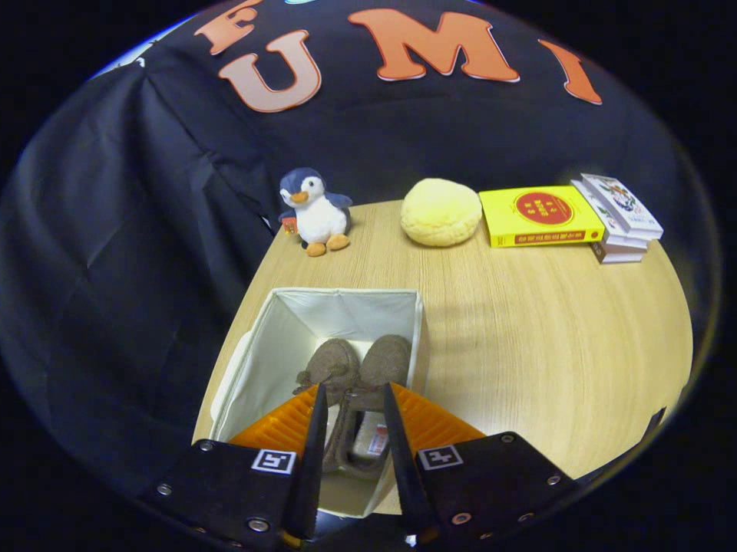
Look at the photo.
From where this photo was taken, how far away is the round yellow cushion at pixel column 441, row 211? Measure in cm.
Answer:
44.5cm
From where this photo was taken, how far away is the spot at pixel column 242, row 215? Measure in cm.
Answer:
87.0cm
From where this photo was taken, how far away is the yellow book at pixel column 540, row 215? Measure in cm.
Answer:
43.0cm
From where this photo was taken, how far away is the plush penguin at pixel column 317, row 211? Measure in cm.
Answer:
54.5cm
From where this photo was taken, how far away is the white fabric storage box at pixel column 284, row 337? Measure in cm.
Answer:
32.7cm
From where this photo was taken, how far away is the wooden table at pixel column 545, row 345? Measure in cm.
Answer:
31.7cm
